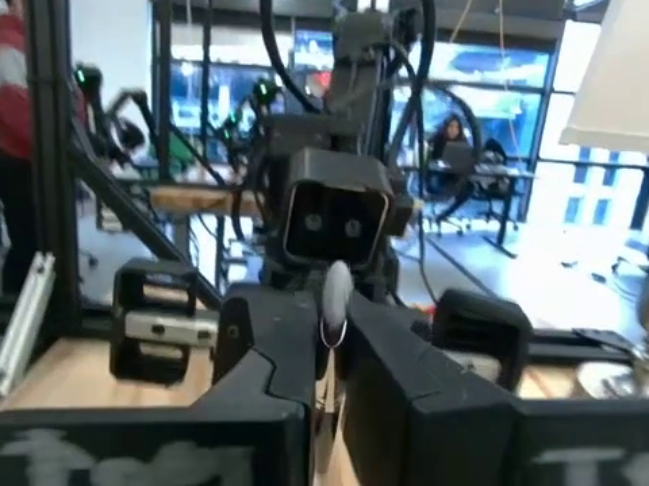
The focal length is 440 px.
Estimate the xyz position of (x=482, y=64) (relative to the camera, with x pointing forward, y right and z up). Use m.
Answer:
(4.493, 1.570, 1.798)

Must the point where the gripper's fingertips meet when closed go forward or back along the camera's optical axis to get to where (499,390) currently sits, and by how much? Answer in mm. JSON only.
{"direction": "back", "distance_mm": 46}

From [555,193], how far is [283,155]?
5.293m

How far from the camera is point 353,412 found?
0.292ft

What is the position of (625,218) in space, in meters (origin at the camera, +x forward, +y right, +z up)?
(4.712, 3.079, 0.258)

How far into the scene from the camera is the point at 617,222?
4.752 m

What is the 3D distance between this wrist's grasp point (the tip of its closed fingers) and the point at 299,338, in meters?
0.032

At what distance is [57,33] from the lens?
16.96 inches

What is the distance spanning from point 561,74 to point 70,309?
17.082 ft

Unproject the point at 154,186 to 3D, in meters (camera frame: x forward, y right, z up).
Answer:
(1.567, -0.625, 0.206)

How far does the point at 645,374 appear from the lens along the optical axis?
46.5 centimetres

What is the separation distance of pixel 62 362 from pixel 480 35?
487.1 centimetres

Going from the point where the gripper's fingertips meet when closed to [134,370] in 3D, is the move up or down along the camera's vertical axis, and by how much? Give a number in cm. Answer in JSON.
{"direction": "down", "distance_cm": 4.1}

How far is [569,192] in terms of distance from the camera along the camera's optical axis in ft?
16.074

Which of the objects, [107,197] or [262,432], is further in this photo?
[107,197]

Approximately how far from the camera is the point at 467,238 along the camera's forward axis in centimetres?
468.8

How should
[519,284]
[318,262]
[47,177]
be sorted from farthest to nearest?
1. [519,284]
2. [47,177]
3. [318,262]

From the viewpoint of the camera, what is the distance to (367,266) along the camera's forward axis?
0.210 metres

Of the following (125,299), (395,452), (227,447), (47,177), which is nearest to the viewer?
(227,447)

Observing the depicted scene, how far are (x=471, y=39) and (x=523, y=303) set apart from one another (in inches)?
109.18

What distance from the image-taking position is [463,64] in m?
4.476

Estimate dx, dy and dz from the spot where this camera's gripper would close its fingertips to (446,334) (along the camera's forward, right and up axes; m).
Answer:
(0.106, 0.056, -0.026)

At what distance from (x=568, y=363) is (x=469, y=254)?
365.8cm

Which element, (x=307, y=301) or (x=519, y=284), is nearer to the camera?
(x=307, y=301)

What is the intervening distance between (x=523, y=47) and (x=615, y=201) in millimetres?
1856

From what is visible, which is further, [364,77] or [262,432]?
[364,77]

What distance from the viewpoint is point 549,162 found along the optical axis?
4794mm
